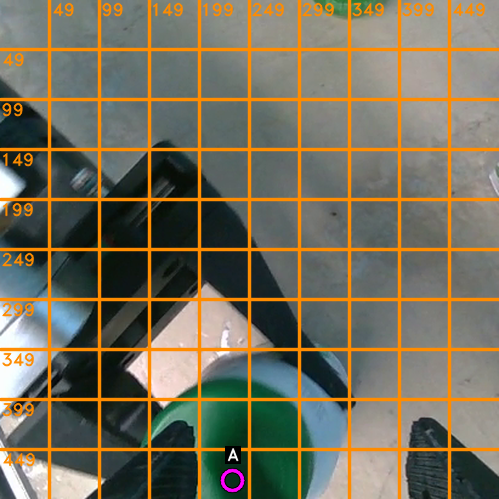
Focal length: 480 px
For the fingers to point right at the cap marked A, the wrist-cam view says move down.
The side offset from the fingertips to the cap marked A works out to 16 millimetres left.
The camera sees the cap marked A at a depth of 109 millimetres.
